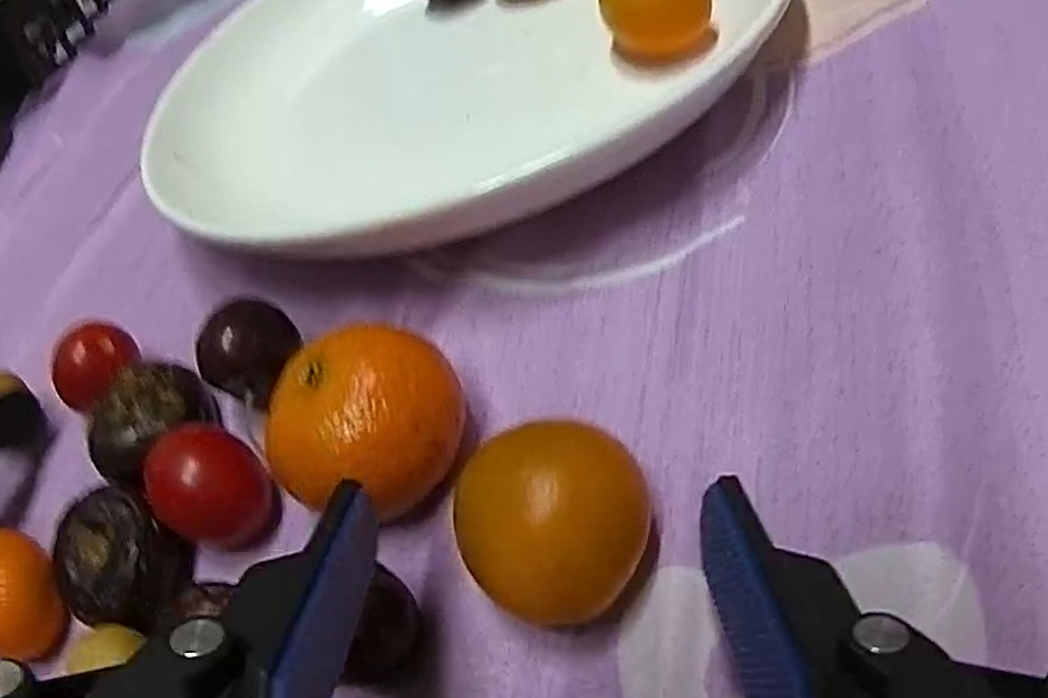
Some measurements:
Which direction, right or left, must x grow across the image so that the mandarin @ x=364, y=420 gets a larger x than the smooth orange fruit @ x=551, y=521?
left

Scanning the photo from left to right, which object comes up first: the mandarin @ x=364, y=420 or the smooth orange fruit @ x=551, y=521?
the mandarin

